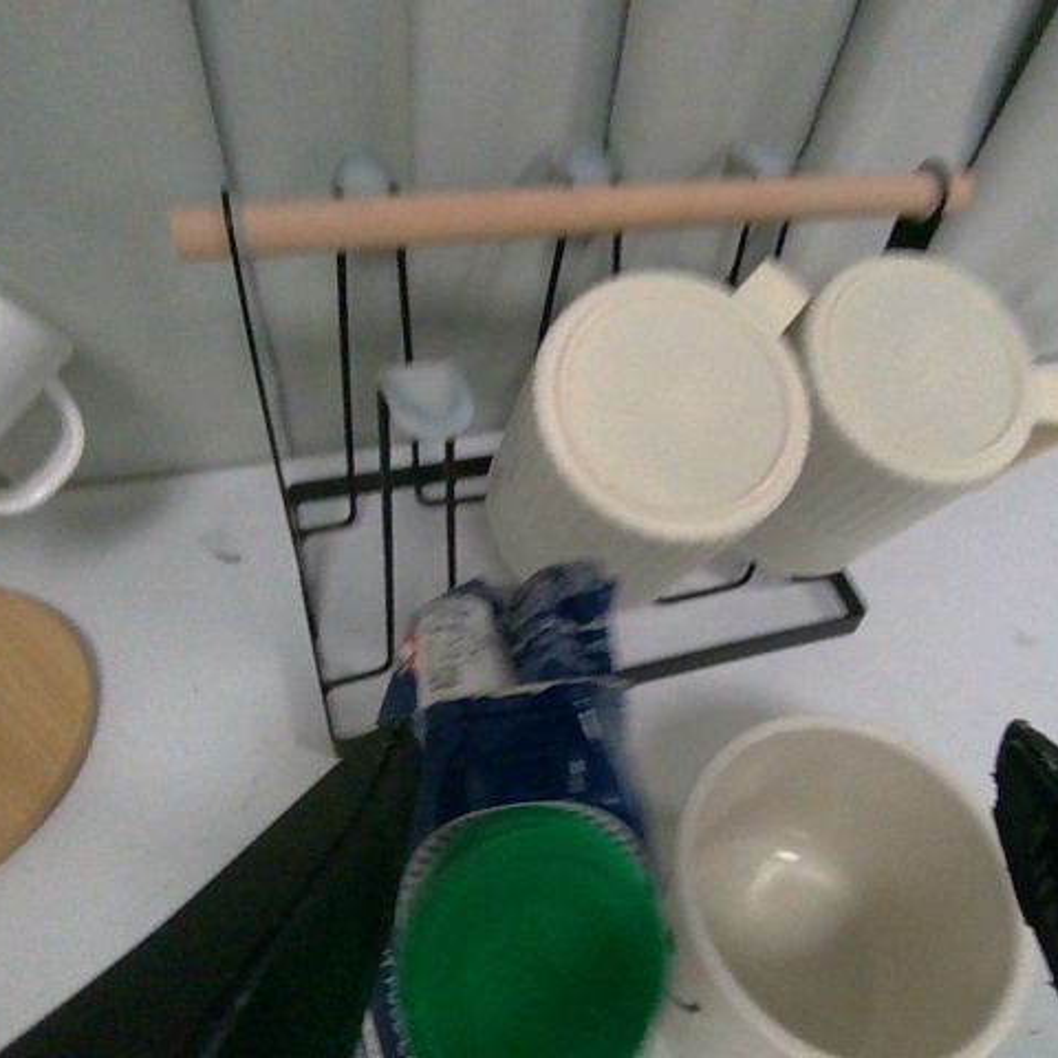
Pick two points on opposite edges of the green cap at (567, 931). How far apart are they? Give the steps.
Physical span ≈ 2.9 cm
Opposite edges: (397, 931), (664, 931)
Span in the image = 664 - 397 = 267 px
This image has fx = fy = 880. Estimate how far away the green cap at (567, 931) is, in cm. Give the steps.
Depth = focal length × physical span / span in the image = 880 × 2.9 / 267 = 9.6 cm
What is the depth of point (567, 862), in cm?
9.7
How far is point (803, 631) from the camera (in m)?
0.38
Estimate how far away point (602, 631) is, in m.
0.13
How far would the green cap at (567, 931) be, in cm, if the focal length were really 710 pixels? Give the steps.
Depth = focal length × physical span / span in the image = 710 × 2.9 / 267 = 7.7 cm
